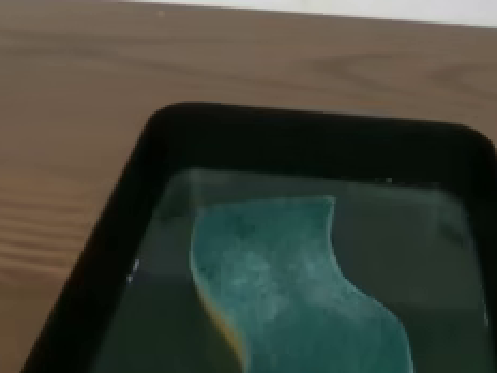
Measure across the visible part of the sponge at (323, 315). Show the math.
True size ~ 6.2 cm
Edge pixels: (227, 341), (378, 302)
Size in pixels = sqrt((378 - 227)**2 + (341 - 302)**2) = 156 px
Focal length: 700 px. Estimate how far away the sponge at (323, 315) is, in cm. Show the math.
Distance = focal length * true size / size in pixels = 700 * 6.2 / 156 = 27.8 cm
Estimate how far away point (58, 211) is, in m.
0.38
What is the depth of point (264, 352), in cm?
26.1
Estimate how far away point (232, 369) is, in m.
0.29
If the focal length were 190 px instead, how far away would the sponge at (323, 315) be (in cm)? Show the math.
Distance = focal length * true size / size in pixels = 190 * 6.2 / 156 = 7.6 cm
